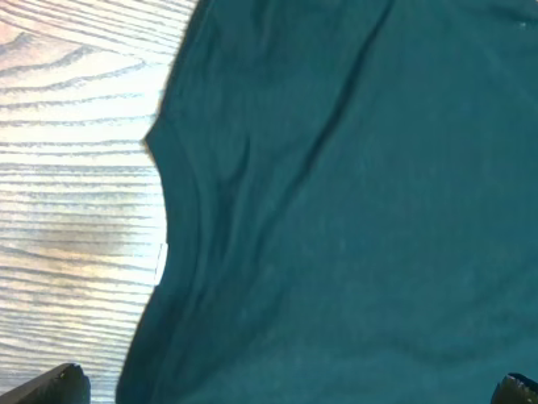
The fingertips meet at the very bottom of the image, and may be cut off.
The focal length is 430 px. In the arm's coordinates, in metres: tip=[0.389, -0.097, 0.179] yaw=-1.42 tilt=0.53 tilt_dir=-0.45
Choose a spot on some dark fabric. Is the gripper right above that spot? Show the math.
Dark fabric: at (433, 157)
Spot straight below the gripper: (199, 284)
Offset right in the picture ≈ 0.170 m
Offset up in the picture ≈ 0.091 m
Picture right, in the arm's axes = (cos(yaw), sin(yaw)) = (cos(-1.42), sin(-1.42)) = (0.150, -0.989)
Picture up, in the arm's axes = (-sin(yaw), cos(yaw)) = (0.989, 0.150)
Move = offset right × picture right + offset up × picture up = 0.170 × (0.150, -0.989) + 0.091 × (0.989, 0.150) = (0.115, -0.154) m
New position = tip + move = (0.389, -0.097) + (0.115, -0.154) = (0.504, -0.251) m
Length of the move = √(0.115² + (-0.154)²) = 0.192 m
Lined up (within 0.02 m)? 0.192 ≥ 0.02, so no
